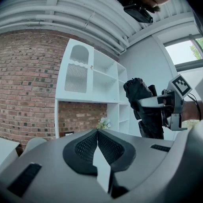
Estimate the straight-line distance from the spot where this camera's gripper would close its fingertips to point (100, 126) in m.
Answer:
0.627

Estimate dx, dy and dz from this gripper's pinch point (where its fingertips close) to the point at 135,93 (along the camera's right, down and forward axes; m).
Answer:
(0.116, -0.079, 0.079)

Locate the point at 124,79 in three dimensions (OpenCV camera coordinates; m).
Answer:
(0.421, -0.386, 1.018)

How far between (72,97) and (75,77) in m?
0.165

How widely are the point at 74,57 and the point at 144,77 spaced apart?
1.252 metres

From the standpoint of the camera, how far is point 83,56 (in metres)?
0.492

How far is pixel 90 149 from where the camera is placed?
0.081 metres

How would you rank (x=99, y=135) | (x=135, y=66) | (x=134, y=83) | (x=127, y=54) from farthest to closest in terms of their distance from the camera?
1. (x=127, y=54)
2. (x=135, y=66)
3. (x=134, y=83)
4. (x=99, y=135)

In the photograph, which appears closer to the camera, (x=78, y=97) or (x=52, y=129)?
(x=78, y=97)

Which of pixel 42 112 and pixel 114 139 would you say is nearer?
pixel 114 139

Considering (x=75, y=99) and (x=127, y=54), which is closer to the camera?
(x=75, y=99)

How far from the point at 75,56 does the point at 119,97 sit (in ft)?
2.997

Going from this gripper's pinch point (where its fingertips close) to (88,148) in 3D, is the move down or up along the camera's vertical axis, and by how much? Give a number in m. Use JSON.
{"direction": "down", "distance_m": 0.020}

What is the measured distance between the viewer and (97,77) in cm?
72.6

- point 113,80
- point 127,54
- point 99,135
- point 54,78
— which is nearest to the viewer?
point 99,135

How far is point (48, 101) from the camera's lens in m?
0.530

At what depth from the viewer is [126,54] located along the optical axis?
1318 mm

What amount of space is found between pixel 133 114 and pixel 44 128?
48.86 inches

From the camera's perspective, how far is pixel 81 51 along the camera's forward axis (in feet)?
1.563

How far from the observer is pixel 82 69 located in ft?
1.576

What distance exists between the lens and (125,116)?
0.970 meters

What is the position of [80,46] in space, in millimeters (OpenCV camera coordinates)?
(-208, -570, 466)

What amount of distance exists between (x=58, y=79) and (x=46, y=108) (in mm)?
417

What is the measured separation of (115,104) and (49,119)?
0.851 m

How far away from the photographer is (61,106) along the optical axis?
0.616 m

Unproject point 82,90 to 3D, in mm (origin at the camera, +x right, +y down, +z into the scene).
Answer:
(-158, -87, 473)

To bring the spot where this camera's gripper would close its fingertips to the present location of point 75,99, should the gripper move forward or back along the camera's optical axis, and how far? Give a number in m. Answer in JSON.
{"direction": "forward", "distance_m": 0.321}
